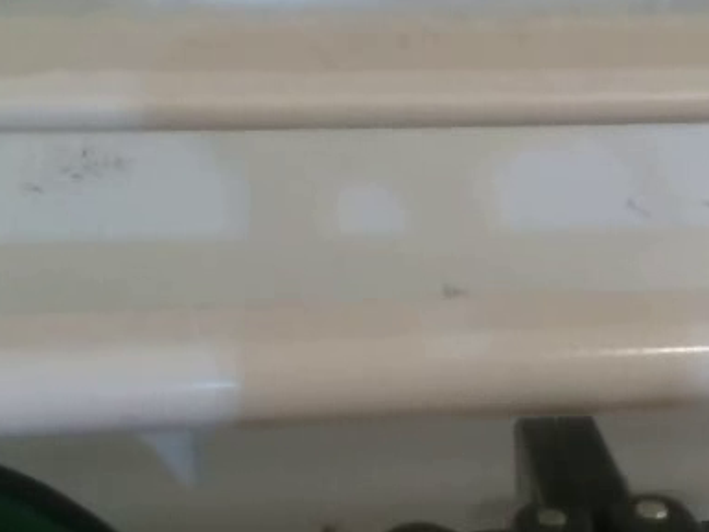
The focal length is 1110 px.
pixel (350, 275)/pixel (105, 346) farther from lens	Pixel (350, 275)
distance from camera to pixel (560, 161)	34.3 centimeters
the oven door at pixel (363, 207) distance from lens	32.9 centimeters
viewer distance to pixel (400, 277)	31.8 centimeters
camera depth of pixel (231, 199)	32.7 centimeters
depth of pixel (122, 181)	32.7 centimeters
